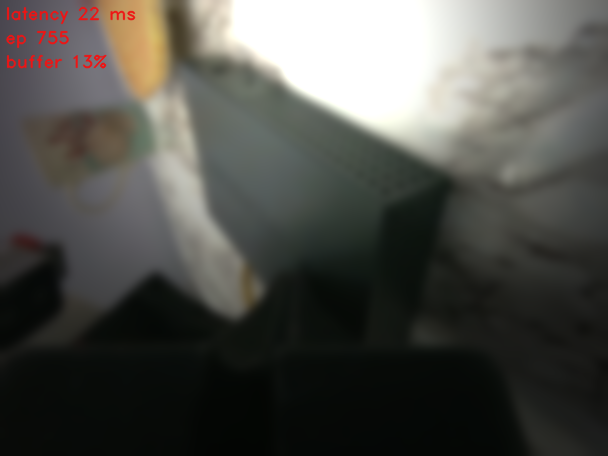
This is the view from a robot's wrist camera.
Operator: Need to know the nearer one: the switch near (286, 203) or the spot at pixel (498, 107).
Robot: spot at pixel (498, 107)
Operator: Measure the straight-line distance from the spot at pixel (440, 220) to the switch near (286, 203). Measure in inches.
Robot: 2.2
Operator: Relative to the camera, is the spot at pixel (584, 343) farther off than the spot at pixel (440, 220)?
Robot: nope
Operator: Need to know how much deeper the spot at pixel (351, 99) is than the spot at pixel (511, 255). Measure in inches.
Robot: 1.2
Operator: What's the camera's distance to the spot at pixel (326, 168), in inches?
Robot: 4.1
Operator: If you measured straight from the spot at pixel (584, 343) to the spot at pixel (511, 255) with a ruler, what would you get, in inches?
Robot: 1.0
